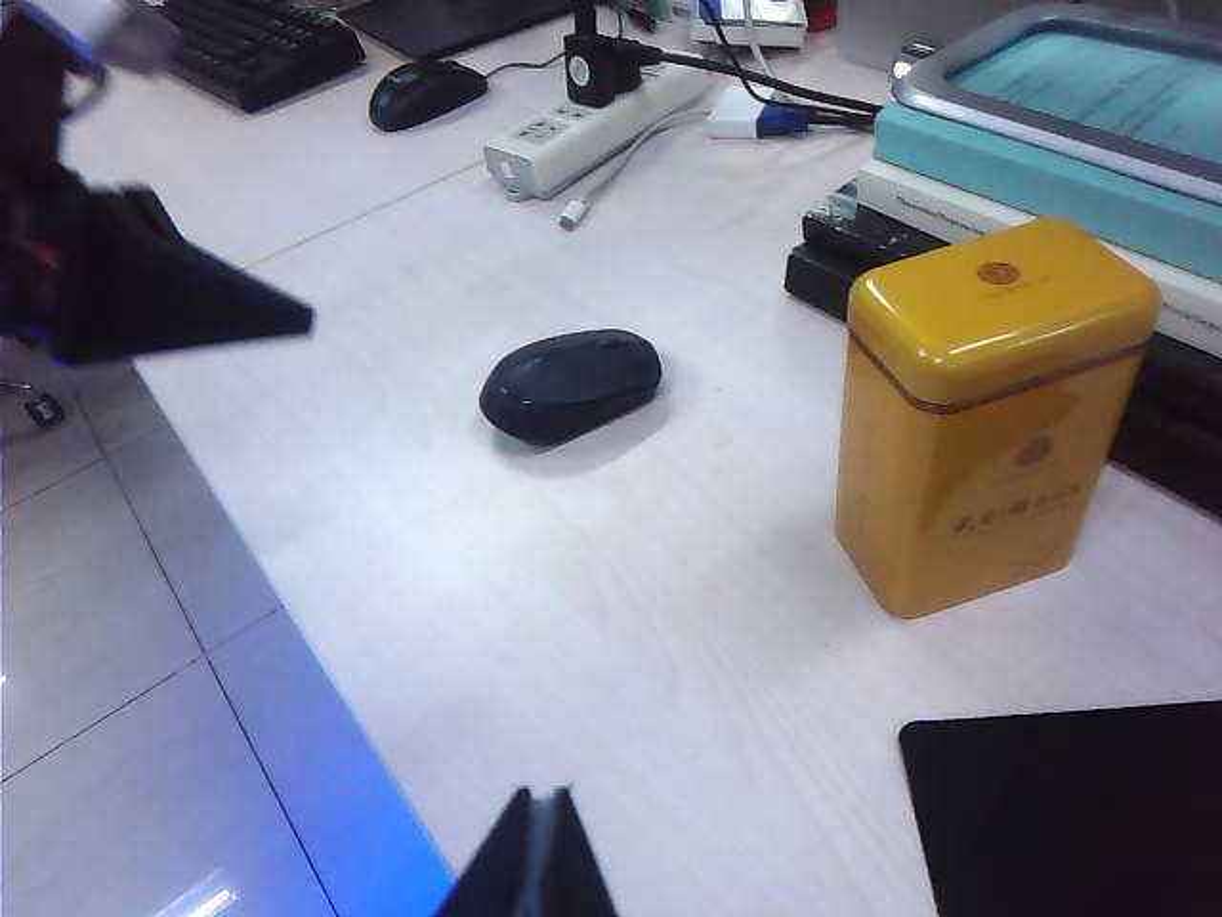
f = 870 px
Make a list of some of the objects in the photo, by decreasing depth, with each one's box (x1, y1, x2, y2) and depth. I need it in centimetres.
black keyboard: [157, 0, 365, 113], 87.5 cm
black computer mouse: [369, 61, 487, 132], 76.3 cm
black power plug: [563, 32, 621, 109], 64.8 cm
white power strip: [485, 63, 706, 201], 62.5 cm
white USB cable: [559, 109, 710, 231], 61.1 cm
black computer mouse: [479, 331, 661, 445], 43.7 cm
teal box: [874, 103, 1222, 281], 36.9 cm
white box: [855, 159, 1222, 357], 36.5 cm
black mouse pad: [899, 701, 1222, 917], 28.7 cm
yellow tin box: [836, 218, 1159, 617], 26.7 cm

